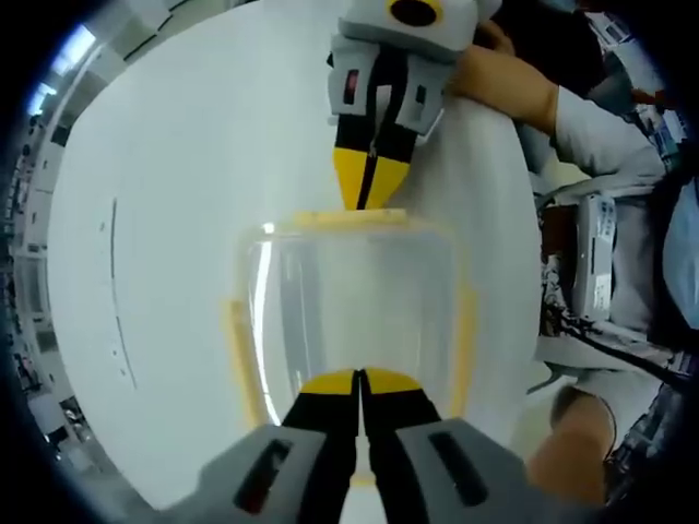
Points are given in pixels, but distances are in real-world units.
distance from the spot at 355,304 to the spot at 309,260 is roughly 2 inches
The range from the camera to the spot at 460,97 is 8 inches.
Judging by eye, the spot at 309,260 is 8 inches from the camera.
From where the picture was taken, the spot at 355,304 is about 8 inches away.
